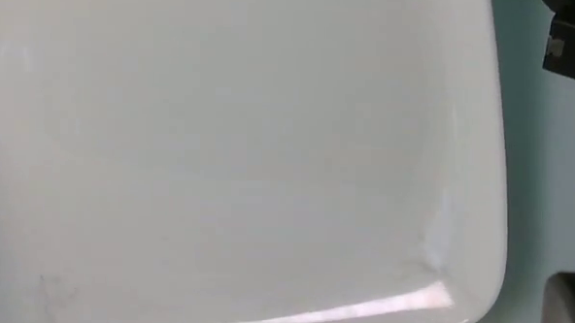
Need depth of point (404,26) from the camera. 0.368 meters.
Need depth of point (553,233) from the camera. 0.402 meters.
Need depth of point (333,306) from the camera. 0.417 meters.
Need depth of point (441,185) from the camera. 0.395 meters.
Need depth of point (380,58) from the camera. 0.373 meters.
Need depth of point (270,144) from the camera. 0.388 meters.
